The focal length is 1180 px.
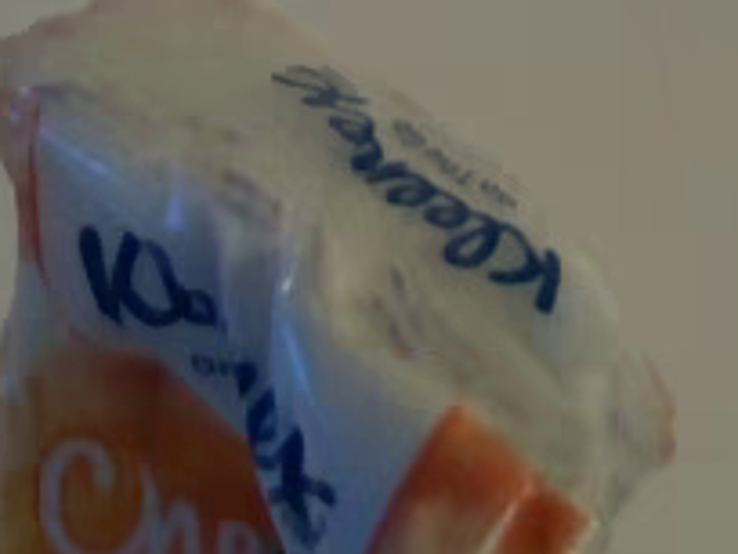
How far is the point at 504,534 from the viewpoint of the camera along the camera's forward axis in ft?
0.23

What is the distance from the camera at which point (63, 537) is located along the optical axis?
0.10 m

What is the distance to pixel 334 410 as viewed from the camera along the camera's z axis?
0.07m

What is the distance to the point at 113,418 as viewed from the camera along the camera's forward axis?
0.303 feet

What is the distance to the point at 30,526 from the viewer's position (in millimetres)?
102

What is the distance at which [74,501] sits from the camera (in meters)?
0.10

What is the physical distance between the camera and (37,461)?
0.10 meters
